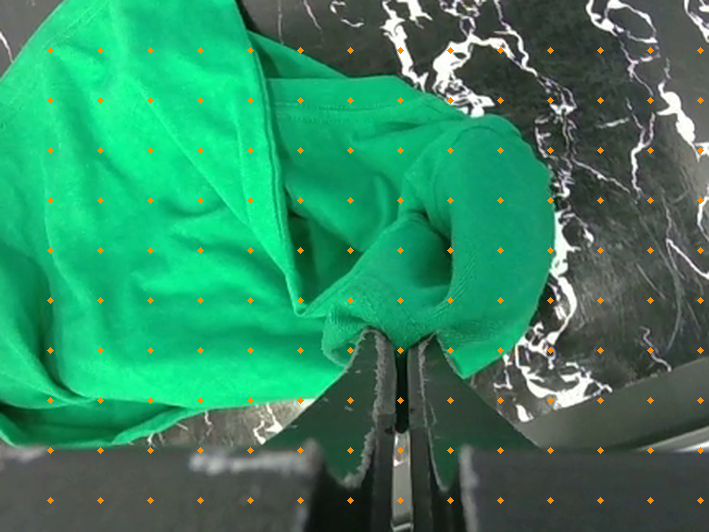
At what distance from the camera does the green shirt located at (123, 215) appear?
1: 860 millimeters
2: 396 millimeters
2
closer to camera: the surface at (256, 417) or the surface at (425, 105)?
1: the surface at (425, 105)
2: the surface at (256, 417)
1
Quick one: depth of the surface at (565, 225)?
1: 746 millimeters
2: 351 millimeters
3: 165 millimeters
2
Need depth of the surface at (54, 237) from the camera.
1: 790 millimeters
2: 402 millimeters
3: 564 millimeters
2
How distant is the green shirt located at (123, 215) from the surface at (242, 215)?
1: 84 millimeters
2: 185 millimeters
1
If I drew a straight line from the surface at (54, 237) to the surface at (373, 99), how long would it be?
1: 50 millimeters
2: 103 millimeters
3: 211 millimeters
3
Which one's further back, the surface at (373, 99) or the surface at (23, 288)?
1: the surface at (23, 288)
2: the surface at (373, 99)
1
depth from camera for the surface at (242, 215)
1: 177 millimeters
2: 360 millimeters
2
